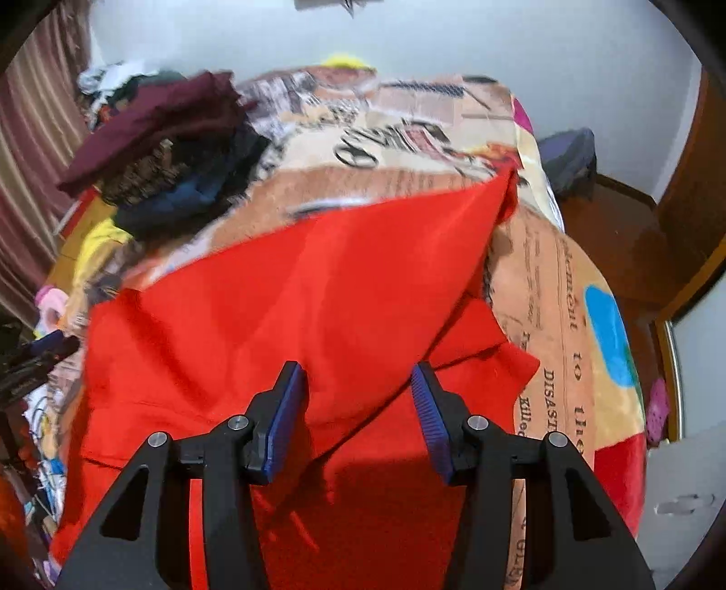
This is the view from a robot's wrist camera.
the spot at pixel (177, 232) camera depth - 39.0 cm
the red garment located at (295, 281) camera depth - 16.3 cm
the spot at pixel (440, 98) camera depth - 46.9 cm
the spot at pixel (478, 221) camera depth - 14.9 cm
